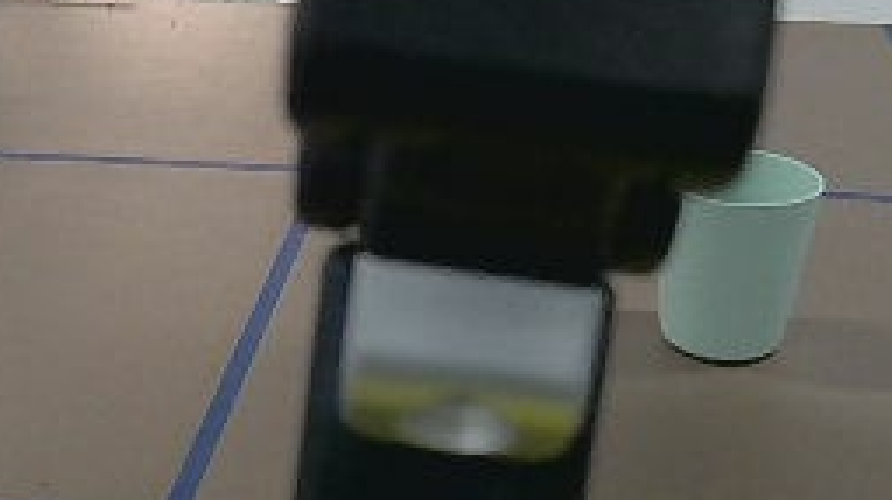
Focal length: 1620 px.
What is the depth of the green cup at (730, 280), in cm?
80.2
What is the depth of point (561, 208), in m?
0.120
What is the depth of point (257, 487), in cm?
66.5
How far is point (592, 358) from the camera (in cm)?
12.3
